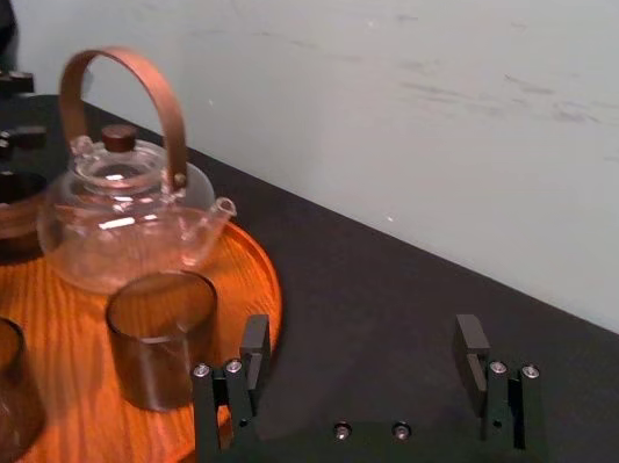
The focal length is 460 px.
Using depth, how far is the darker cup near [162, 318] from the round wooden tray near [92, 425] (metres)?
0.074 m.
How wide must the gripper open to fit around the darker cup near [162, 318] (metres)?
0.057 m.
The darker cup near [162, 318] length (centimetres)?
8.4 cm.
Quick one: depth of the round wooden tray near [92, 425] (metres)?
0.265 m.
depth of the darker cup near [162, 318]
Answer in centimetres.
31.6 cm.
